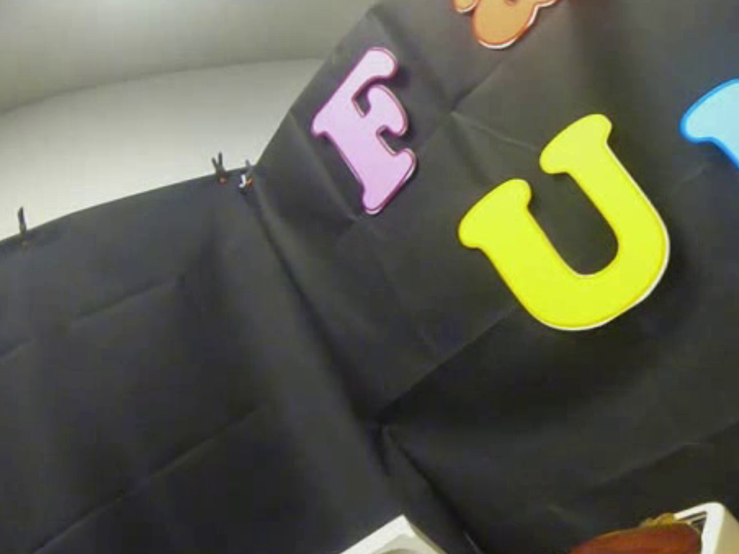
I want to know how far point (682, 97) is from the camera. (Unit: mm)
About 591 millimetres
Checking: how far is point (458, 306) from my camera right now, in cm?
About 92.1 centimetres
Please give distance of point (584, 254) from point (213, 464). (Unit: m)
About 0.942 metres
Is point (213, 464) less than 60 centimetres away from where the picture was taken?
No
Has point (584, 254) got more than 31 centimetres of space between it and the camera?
Yes
